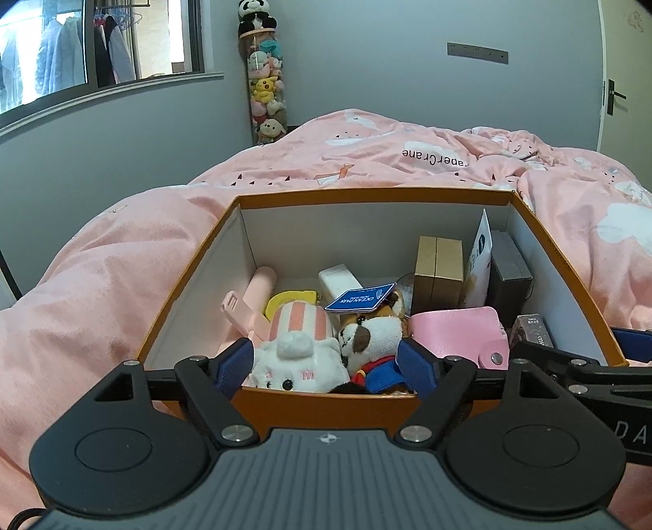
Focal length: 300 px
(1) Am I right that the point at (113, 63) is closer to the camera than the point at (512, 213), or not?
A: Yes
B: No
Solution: B
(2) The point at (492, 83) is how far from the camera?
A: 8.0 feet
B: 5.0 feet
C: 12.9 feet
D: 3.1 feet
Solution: B
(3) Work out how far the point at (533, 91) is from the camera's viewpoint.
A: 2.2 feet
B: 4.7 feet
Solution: B
